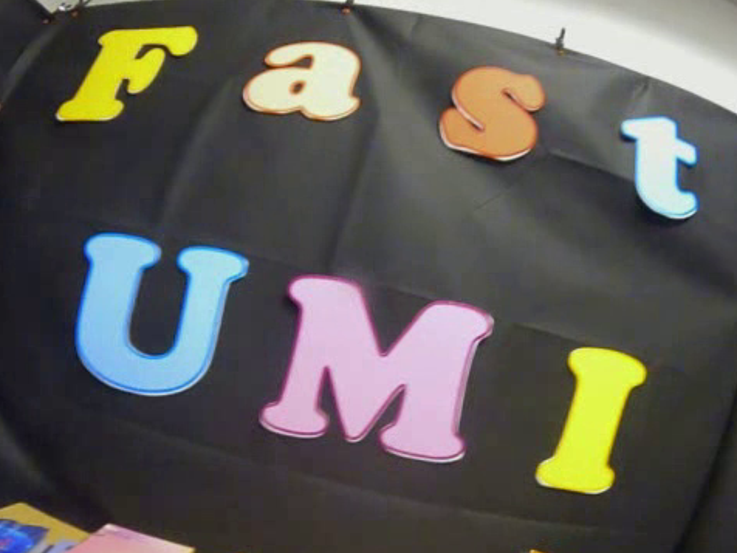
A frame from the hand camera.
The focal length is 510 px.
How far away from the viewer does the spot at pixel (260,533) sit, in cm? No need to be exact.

83

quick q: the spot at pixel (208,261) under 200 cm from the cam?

Yes

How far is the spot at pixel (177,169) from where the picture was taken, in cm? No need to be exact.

101

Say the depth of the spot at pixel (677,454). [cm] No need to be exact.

89

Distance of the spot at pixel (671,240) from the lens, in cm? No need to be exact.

100

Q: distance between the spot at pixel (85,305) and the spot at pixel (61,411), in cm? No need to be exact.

26

